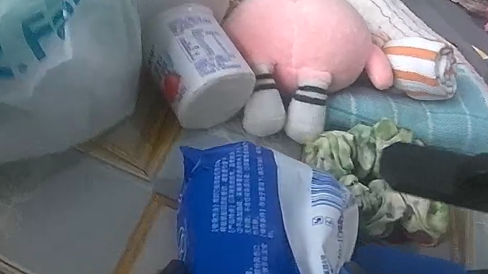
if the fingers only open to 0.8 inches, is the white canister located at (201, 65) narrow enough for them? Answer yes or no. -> No.
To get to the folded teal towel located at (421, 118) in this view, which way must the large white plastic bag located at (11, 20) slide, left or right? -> Right.
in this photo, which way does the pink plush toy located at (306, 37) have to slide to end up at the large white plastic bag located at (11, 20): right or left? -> Left.
